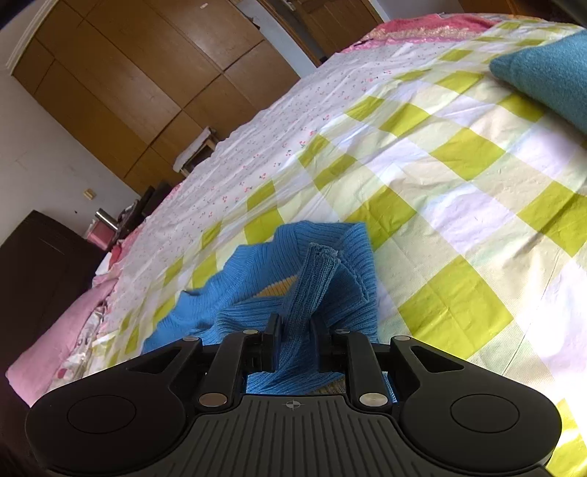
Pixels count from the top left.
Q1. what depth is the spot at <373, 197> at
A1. 24 cm

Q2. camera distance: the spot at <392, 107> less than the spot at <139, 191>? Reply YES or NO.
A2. YES

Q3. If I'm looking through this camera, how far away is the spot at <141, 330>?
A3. 41 cm

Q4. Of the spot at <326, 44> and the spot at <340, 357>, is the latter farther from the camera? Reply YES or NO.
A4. NO

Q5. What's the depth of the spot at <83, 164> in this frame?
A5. 166 cm

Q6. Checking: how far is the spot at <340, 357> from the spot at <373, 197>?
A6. 18 cm

